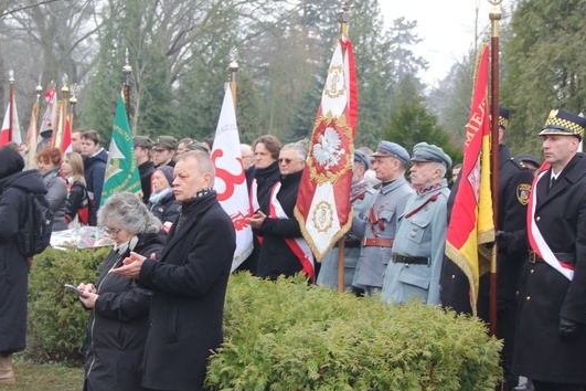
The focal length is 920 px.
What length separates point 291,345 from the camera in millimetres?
4555

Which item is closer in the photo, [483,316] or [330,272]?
[483,316]

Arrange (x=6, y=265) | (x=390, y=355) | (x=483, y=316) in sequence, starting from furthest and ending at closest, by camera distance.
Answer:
(x=6, y=265) > (x=483, y=316) > (x=390, y=355)

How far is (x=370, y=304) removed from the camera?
5507 millimetres

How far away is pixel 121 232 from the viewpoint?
5.47m

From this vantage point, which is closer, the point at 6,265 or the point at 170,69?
the point at 6,265

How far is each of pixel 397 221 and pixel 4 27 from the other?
3518 centimetres

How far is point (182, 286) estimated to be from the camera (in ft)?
15.6

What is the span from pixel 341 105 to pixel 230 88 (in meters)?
1.81

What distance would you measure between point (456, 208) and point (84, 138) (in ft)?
23.0

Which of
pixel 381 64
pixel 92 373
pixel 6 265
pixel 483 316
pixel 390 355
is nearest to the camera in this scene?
pixel 390 355

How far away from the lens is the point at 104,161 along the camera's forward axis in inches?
467

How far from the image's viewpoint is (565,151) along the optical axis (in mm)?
5926

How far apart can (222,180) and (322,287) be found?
8.78 ft

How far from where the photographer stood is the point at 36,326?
8.83m

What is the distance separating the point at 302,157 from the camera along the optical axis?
8383 millimetres

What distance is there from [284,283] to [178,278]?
61.5 inches

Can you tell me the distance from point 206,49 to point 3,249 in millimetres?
25905

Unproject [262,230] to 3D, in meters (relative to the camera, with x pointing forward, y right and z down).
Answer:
(8.13, -0.27, 0.31)

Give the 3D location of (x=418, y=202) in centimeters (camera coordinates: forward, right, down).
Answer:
(672, 92, 5)

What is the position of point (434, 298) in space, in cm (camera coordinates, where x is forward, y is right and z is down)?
(647, 99, 73)

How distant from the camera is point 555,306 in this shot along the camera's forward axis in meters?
5.76
